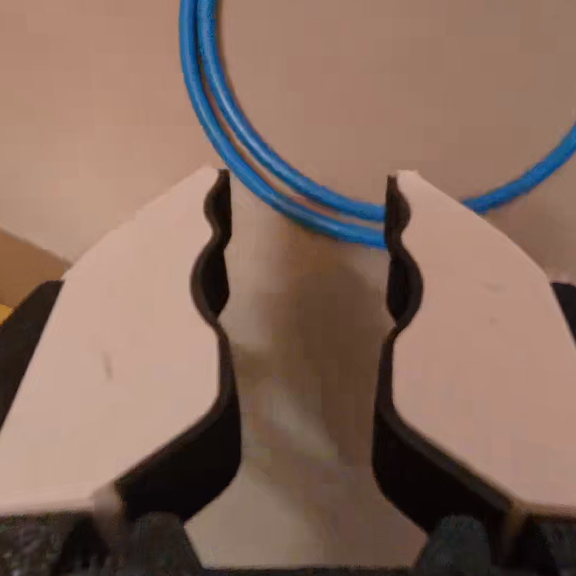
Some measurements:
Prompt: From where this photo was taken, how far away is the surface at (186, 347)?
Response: 82 millimeters

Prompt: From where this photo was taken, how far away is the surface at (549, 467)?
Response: 67 millimeters

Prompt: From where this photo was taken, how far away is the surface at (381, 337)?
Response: 206 millimeters

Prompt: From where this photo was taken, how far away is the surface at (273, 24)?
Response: 197 millimeters

